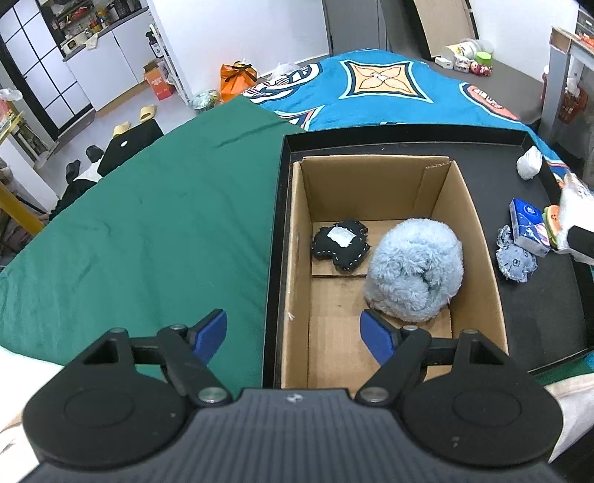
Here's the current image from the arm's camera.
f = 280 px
In camera coordinates, the spot at pixel (226, 73) has a depth of 114.6 cm.
Of the spot at pixel (330, 191) and the spot at pixel (446, 154), the shallower in depth is the spot at pixel (330, 191).
Of the two, the spot at pixel (500, 122) and the spot at pixel (490, 229), the farther is the spot at pixel (500, 122).
As for the spot at pixel (83, 174) and the spot at pixel (463, 248), the farther away is the spot at pixel (83, 174).
The real-world distance between the spot at pixel (500, 122) and the spot at pixel (330, 191) is approximately 39.6 cm.
The Euclidean distance from the spot at pixel (83, 174) to the spot at pixel (490, 229) measures 190.2 cm.
